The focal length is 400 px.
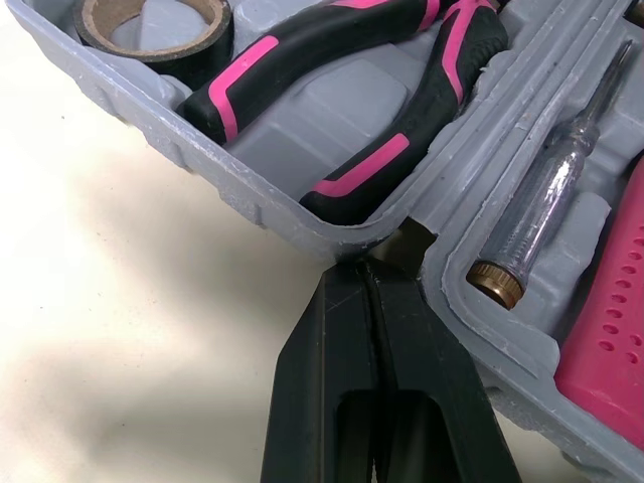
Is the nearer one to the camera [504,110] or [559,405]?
[559,405]

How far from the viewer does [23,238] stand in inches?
3.89

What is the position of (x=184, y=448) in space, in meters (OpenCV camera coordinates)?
(-0.031, 0.047, 0.086)

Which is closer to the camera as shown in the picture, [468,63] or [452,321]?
[452,321]

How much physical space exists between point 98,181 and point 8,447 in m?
0.063

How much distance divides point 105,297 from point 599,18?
0.170 metres

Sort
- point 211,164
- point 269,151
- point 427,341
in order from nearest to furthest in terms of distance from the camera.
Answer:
1. point 427,341
2. point 211,164
3. point 269,151

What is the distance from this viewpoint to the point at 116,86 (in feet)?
0.295

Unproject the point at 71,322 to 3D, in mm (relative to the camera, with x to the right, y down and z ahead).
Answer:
(-60, 20, 94)

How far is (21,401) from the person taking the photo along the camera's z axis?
0.085m

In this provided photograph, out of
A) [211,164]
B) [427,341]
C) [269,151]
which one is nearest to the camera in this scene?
[427,341]

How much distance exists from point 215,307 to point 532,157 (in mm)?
89

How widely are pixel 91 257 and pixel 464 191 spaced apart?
0.094 m

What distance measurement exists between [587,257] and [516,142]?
1.35 inches

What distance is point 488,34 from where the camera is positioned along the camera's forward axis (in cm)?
11.4

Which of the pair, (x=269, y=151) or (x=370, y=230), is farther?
(x=269, y=151)

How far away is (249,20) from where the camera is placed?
0.107 meters

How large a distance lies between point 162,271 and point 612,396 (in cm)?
10.2

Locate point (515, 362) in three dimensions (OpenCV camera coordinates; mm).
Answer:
(37, 24, 74)

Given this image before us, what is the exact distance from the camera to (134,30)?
111 mm

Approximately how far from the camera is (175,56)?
0.101 m

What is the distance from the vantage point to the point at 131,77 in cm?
9.3

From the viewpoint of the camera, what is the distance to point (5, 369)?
87 millimetres
